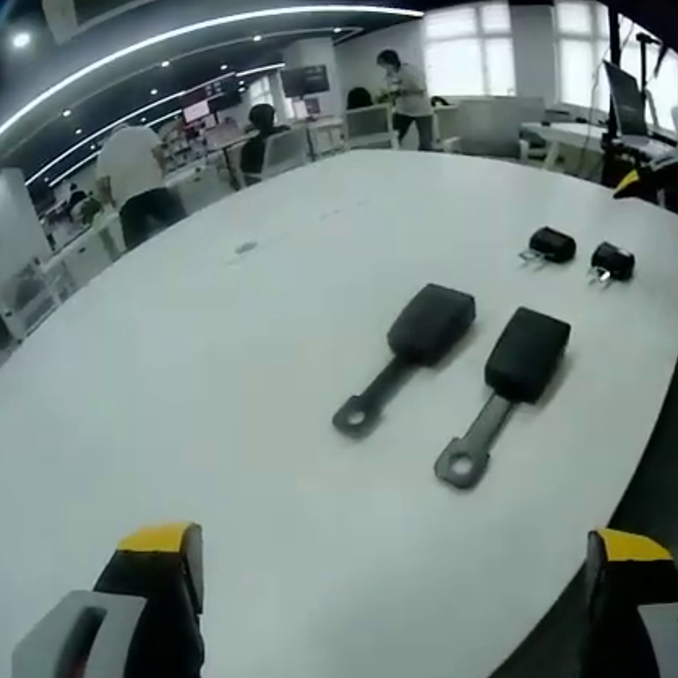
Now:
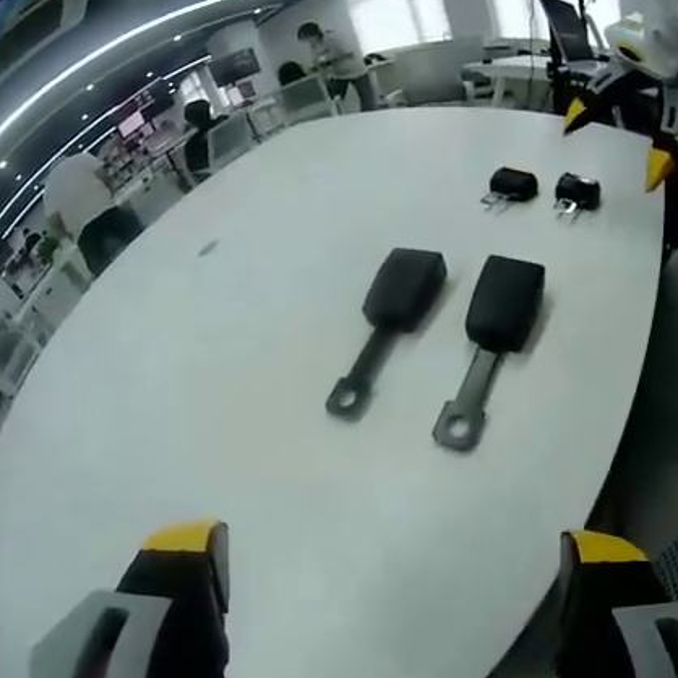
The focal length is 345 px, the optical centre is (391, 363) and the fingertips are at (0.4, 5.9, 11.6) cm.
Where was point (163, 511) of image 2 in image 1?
[145, 500]
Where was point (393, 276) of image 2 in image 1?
[422, 310]
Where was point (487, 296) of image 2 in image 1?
[510, 345]
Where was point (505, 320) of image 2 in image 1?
[524, 371]
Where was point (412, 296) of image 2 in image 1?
[438, 332]
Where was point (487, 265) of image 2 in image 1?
[515, 315]
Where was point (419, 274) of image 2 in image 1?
[448, 313]
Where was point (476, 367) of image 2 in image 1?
[488, 410]
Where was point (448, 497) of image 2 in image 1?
[441, 532]
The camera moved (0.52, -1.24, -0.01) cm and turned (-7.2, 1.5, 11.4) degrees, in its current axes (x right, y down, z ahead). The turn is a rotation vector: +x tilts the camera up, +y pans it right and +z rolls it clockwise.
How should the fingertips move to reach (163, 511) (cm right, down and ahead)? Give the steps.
Match in image 1: (145, 500)
Lens distortion: too large to triangulate
Depth by eye ≈ 22.3 cm
Right of the camera ≈ -19.1 cm
Down from the camera ≈ 12.4 cm
Offset = (right, down, depth) − fingertips = (-19.1, 12.4, 22.3) − (0.4, 5.9, 11.6) = (-19.5, 6.5, 10.7) cm
Between the fingers? no
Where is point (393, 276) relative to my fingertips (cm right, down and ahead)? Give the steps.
Match in image 1: (422, 310)
Lens distortion: too large to triangulate
Depth by eye ≈ 27.4 cm
Right of the camera ≈ 0.1 cm
Down from the camera ≈ -7.1 cm
Offset = (right, down, depth) − fingertips = (0.1, -7.1, 27.4) − (0.4, 5.9, 11.6) = (-0.3, -13.0, 15.8) cm
Between the fingers? no
